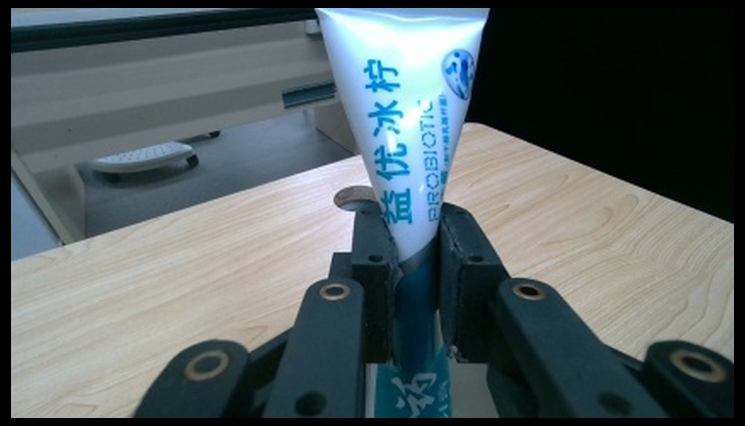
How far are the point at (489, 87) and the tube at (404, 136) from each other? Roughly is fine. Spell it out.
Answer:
Forty-six inches.
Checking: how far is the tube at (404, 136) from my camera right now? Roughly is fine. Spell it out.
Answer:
Three inches.
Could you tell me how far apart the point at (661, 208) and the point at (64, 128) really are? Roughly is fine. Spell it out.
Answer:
Fifty-four inches.
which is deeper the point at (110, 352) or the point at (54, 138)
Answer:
The point at (54, 138).
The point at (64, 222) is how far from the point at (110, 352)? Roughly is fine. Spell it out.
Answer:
Forty-nine inches.
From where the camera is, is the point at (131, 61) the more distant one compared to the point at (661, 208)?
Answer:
Yes.
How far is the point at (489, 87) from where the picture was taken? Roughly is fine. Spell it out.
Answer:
Forty-five inches.
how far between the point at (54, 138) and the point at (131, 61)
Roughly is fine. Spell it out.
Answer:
Twelve inches.
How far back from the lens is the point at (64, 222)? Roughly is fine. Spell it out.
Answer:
Forty-six inches.
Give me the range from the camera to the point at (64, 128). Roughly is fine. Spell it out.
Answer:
Forty-one inches.
